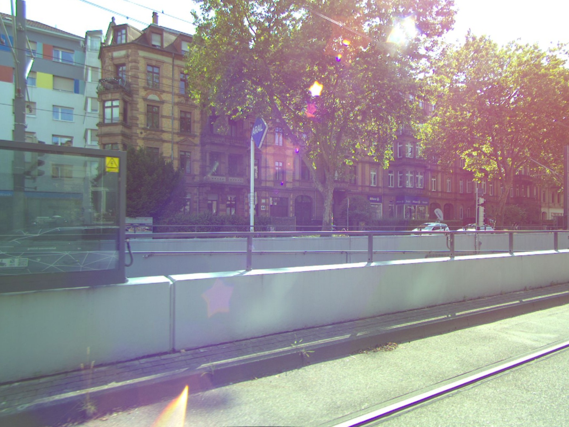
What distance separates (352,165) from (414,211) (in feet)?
35.6

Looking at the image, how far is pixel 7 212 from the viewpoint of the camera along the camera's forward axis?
2.63 meters

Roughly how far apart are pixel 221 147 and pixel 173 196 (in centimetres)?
860

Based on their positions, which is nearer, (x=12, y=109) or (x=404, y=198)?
(x=12, y=109)

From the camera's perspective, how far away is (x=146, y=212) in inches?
930

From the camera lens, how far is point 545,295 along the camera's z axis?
6.80m

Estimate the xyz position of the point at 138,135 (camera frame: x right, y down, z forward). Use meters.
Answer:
(-12.48, -6.42, 29.19)

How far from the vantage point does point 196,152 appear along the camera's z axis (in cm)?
3222

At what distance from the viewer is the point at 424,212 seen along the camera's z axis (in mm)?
48327

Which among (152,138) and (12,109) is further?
(152,138)

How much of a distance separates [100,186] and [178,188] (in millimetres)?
23212

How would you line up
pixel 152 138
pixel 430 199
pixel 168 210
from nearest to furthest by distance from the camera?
pixel 168 210, pixel 152 138, pixel 430 199

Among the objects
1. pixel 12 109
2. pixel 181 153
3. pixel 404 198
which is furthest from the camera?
pixel 404 198

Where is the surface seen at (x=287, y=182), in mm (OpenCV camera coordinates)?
(234, -3213, 37677)

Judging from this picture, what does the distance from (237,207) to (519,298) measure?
29234 millimetres

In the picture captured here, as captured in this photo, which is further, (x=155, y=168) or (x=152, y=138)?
(x=152, y=138)

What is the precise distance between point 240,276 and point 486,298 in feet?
26.6

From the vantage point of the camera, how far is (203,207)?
32.3 meters

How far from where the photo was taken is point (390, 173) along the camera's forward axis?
4721 centimetres

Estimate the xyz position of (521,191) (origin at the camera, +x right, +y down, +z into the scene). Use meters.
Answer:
(42.91, -3.86, 66.15)

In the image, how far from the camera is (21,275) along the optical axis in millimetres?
9066

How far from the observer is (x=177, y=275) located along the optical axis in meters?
11.4

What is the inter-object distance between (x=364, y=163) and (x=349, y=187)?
391 centimetres
